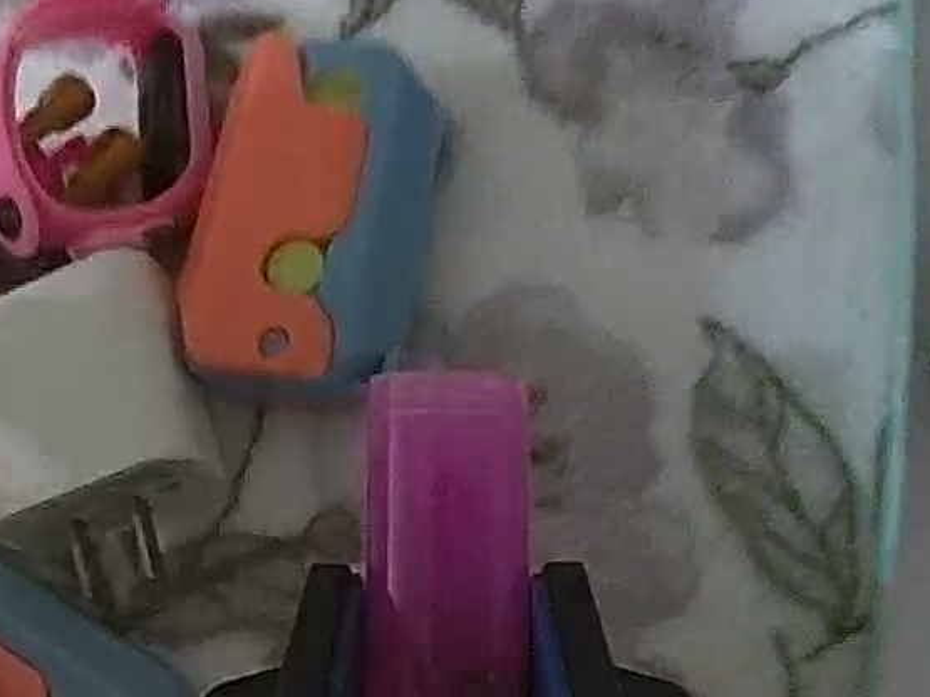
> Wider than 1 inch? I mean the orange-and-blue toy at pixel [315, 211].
yes
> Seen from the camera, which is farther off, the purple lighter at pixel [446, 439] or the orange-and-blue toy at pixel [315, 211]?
the orange-and-blue toy
